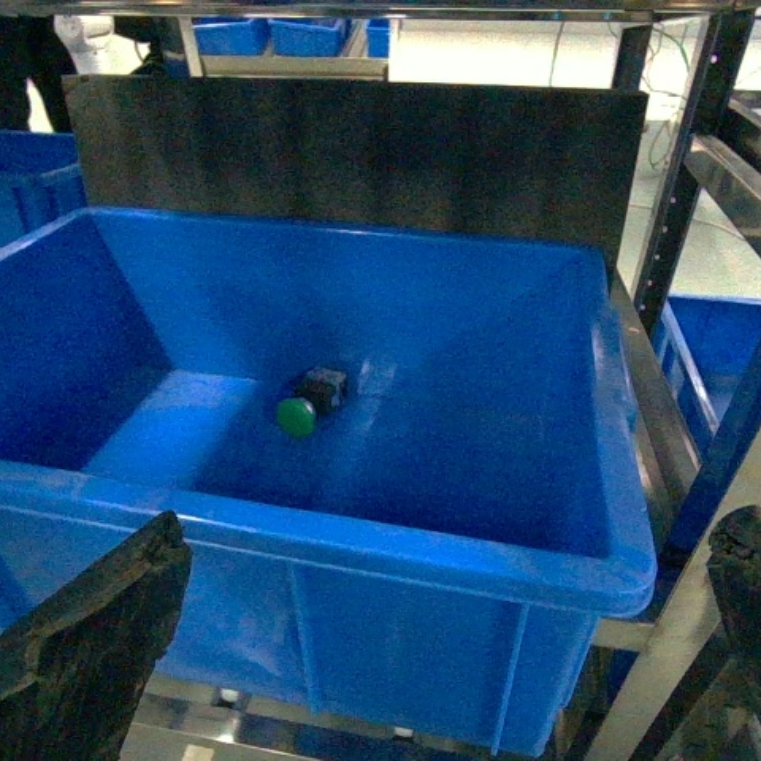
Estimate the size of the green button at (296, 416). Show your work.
True size ≈ 3.6 cm
Edges: (296, 397), (296, 438)
Size in the image = 438 - 397 = 41 px
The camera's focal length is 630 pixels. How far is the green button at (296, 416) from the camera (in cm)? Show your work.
Depth = focal length × true size / size in the image = 630 × 3.6 / 41 = 55.3 cm
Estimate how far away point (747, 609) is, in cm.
8.9
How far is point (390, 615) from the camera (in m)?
0.280
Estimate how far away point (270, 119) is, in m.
0.517
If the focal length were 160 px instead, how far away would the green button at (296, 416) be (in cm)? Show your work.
Depth = focal length × true size / size in the image = 160 × 3.6 / 41 = 14.0 cm
